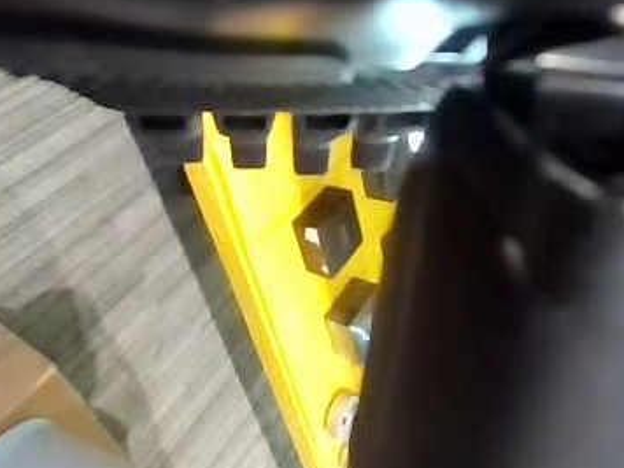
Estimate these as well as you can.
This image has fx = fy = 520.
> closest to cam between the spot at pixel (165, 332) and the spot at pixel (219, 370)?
the spot at pixel (165, 332)
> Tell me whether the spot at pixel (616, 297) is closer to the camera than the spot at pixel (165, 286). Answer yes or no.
yes
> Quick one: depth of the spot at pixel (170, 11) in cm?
approximately 4.8 centimetres
